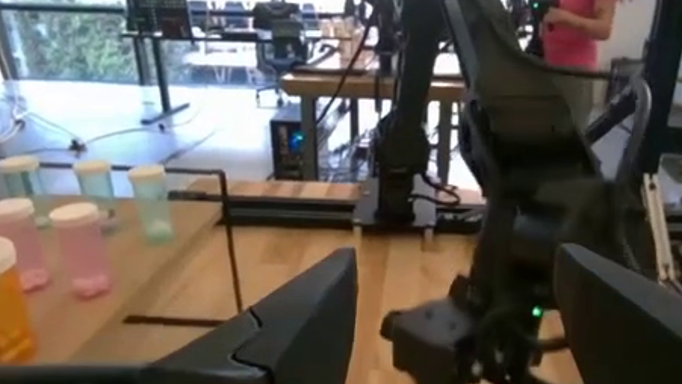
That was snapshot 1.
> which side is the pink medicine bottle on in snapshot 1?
left
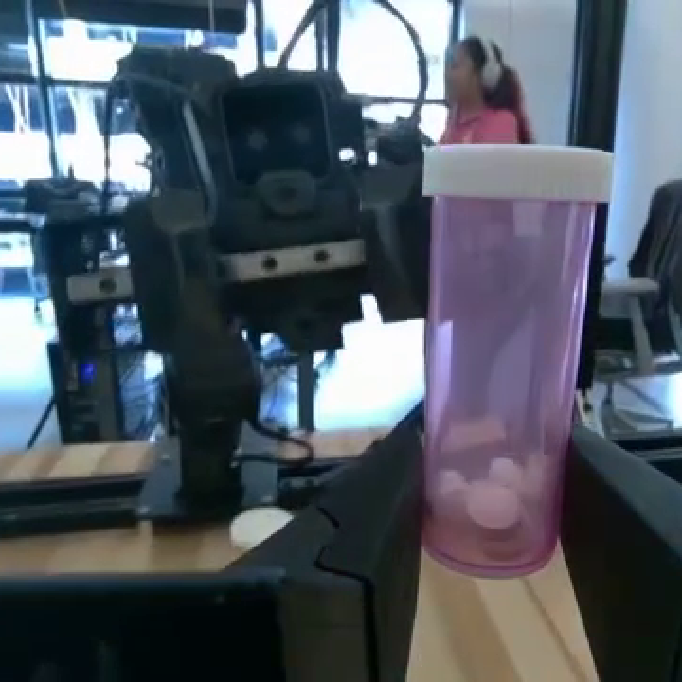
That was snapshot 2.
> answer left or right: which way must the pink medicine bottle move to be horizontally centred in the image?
left
